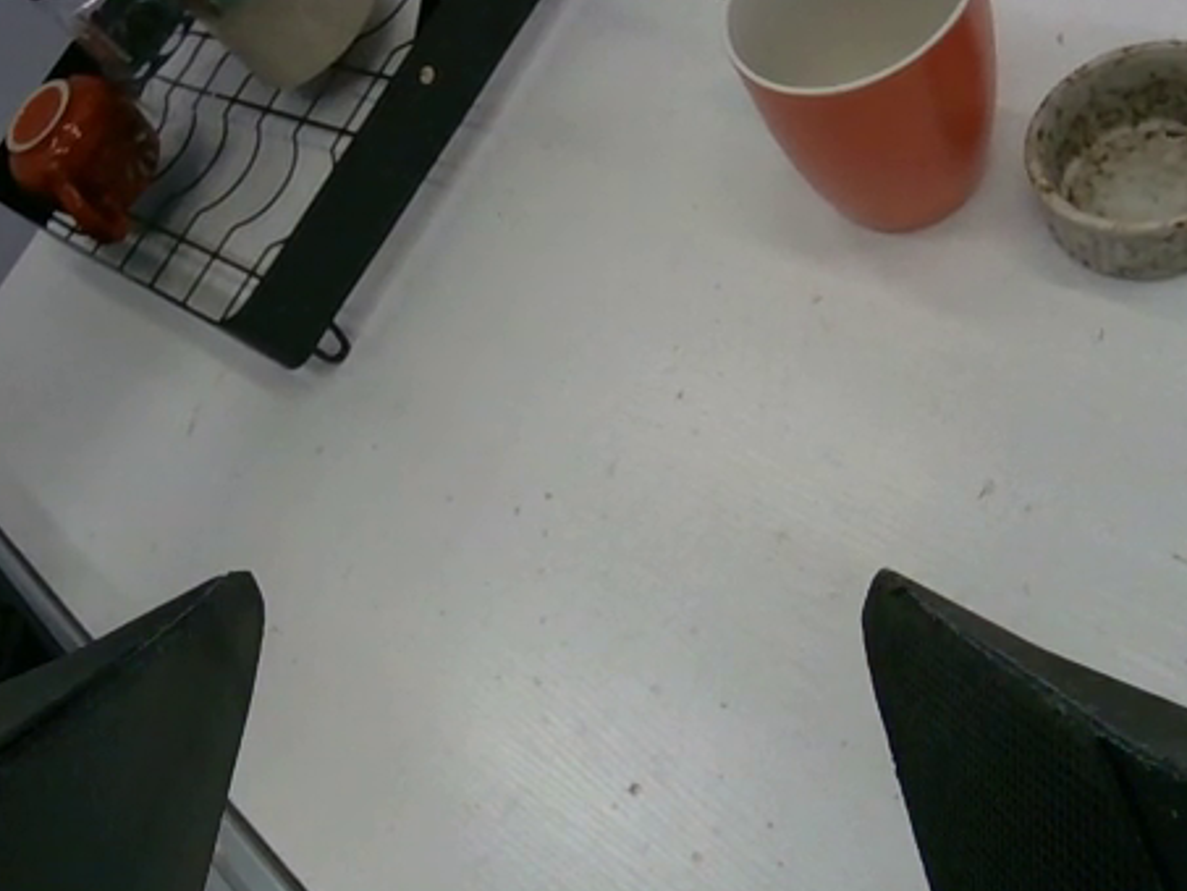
If the two objects were actually the same size, which would look smaller in the image, the mug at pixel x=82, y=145 or the glossy orange-red cup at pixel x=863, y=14? the mug
Would the camera flash's light be stronger by the time it reached the glossy orange-red cup than at the mug? yes
Going left to right through the image, is the glossy orange-red cup the first of the mug and the glossy orange-red cup you would count? no
Would a left-to-right scan of this photo reach the glossy orange-red cup before the mug? no
